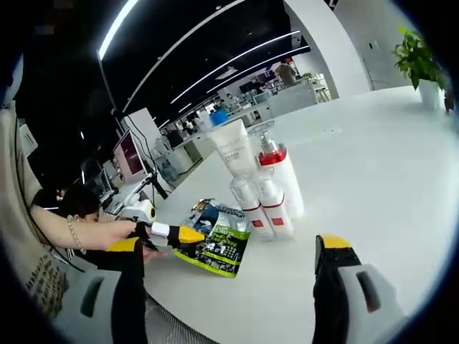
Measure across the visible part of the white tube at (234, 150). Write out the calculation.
True span ≈ 4.7 cm
Edges: (221, 156), (250, 144)
Span in pixels = √((250 − 221)² + (156 − 144)²) = 31 px
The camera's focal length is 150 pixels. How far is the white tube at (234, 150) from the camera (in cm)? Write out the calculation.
Distance = focal length × true span ÷ span in pixels = 150 × 4.7 ÷ 31 = 22.7 cm
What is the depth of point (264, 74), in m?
4.04
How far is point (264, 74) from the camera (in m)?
4.05
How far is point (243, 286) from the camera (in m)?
0.17
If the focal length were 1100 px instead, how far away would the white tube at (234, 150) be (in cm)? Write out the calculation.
Distance = focal length × true span ÷ span in pixels = 1100 × 4.7 ÷ 31 = 166.8 cm
